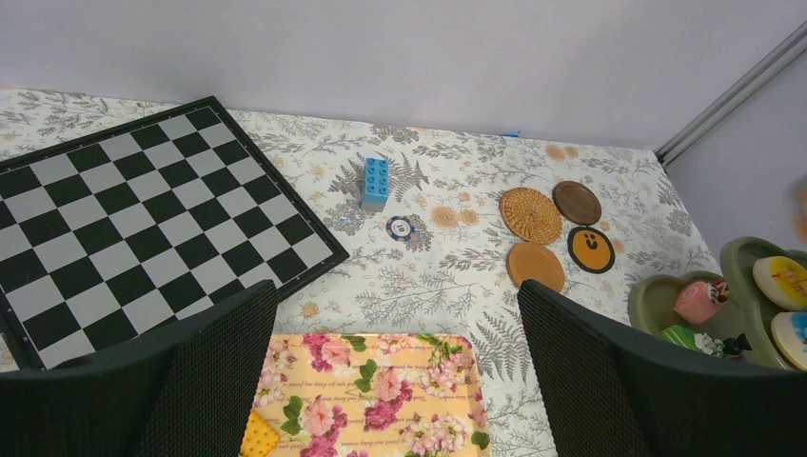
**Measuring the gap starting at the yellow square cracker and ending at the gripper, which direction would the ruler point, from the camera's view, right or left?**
Right.

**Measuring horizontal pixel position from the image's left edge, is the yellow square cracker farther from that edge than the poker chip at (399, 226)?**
No.

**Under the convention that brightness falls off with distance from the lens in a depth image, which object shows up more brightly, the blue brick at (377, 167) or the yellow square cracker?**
The yellow square cracker.

